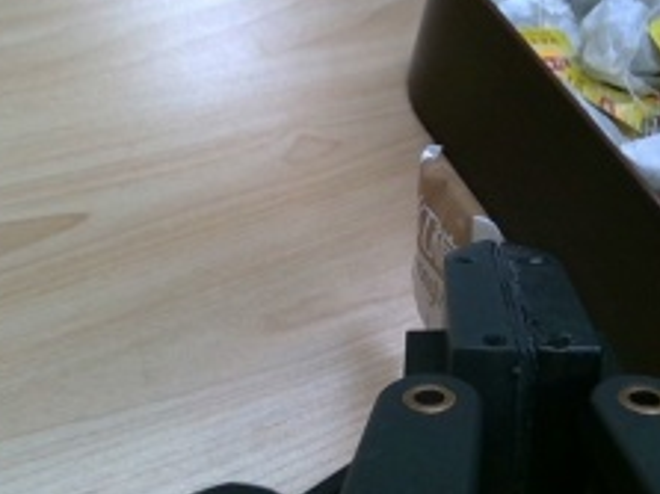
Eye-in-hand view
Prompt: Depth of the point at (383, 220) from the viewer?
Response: Roughly 8.5 inches

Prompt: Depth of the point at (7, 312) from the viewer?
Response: Roughly 7.4 inches

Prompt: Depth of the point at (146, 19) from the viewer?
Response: Roughly 10.1 inches

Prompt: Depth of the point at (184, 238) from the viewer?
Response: Roughly 8.1 inches

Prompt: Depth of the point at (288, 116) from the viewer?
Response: Roughly 9.3 inches

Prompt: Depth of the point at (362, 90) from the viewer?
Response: Roughly 9.8 inches

